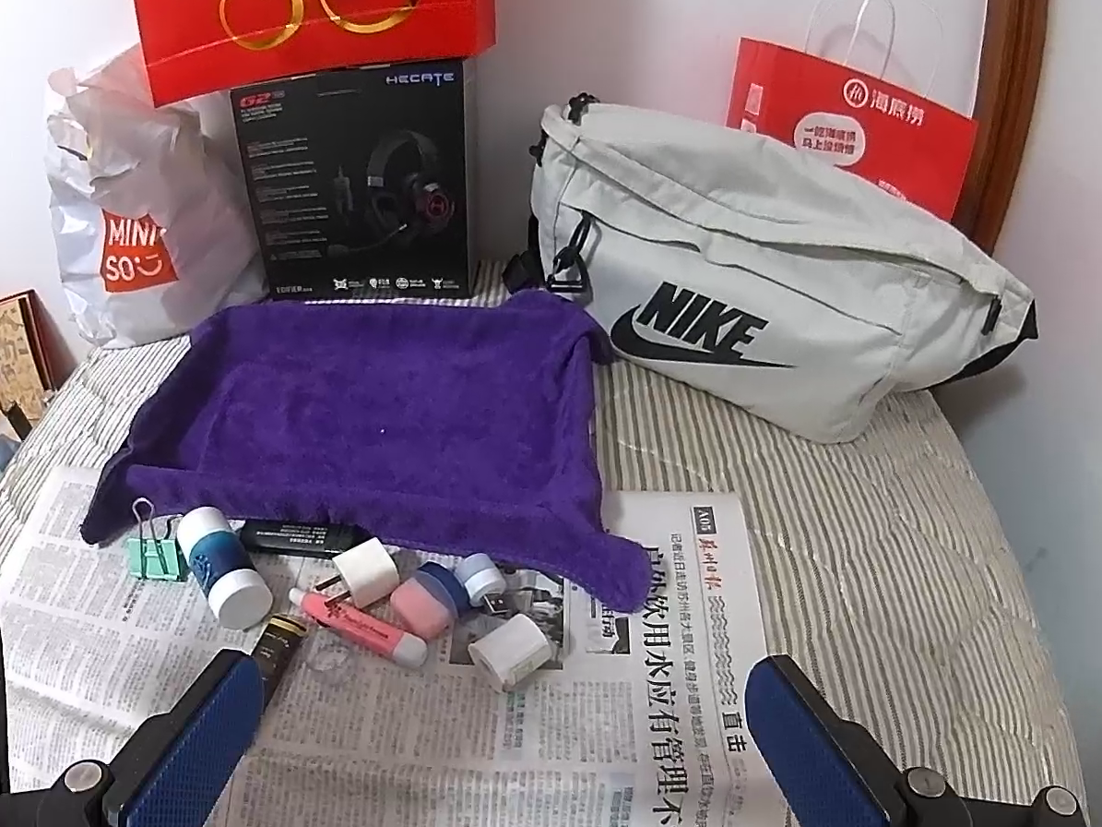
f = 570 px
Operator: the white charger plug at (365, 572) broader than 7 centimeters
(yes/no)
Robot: No
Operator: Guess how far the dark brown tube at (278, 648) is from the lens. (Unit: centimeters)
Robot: 28.0
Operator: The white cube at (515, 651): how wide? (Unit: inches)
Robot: 1.4
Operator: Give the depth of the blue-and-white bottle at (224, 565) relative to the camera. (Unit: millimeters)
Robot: 289
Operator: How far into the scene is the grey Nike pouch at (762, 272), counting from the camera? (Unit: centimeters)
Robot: 34.4
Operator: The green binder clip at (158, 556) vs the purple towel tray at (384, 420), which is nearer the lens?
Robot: green binder clip
